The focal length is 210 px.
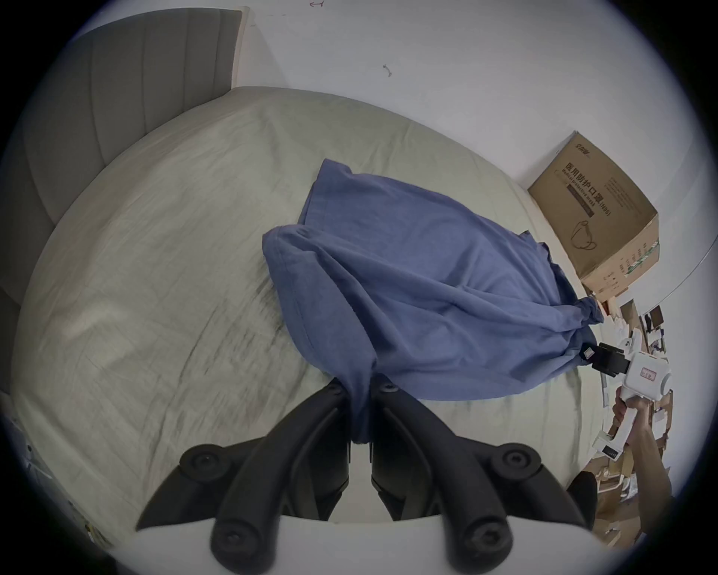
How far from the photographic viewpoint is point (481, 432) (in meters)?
0.162

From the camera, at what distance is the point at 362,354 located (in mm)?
110

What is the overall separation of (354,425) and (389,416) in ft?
0.085

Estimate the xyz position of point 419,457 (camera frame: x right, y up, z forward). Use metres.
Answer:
(0.019, -0.052, 0.051)

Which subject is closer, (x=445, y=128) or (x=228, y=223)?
(x=228, y=223)

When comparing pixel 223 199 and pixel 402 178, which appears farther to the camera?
pixel 402 178

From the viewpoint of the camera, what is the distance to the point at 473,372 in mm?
183

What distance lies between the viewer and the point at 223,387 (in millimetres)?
121

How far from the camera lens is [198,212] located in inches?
7.11

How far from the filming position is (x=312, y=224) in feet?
0.701

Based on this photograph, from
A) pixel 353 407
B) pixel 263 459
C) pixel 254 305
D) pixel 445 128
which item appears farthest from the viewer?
pixel 445 128

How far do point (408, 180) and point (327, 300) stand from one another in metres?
0.298

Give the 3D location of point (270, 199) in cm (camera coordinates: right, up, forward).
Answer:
(-10.2, 10.2, 21.8)

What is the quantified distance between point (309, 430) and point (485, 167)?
935mm

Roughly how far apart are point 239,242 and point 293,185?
10.8cm

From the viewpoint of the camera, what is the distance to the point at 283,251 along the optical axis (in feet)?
0.523

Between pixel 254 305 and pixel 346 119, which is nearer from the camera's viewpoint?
pixel 254 305

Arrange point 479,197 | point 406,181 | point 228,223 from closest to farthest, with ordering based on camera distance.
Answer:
point 228,223 → point 406,181 → point 479,197

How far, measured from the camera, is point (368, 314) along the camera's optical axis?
0.542 ft

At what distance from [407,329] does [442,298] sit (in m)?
0.055

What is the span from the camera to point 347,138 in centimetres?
35.9

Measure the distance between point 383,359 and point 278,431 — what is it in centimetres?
11.1

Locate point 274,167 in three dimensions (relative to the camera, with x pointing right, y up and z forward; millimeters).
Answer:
(-117, 166, 249)
